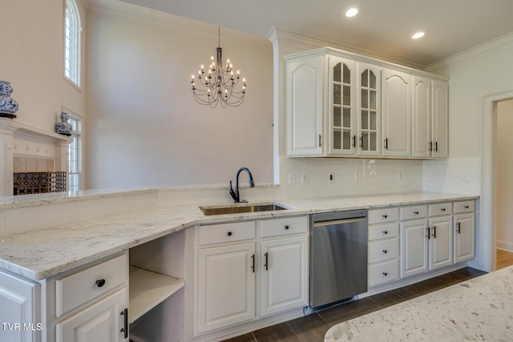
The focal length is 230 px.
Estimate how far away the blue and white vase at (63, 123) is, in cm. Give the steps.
Edge pixels: (64, 111), (64, 135)
Physical span ≈ 37.3 cm
Apparent span = 135 - 111 = 24 px
Depth = focal length * physical span / apparent span = 230 * 37.3 / 24 = 357.5 cm
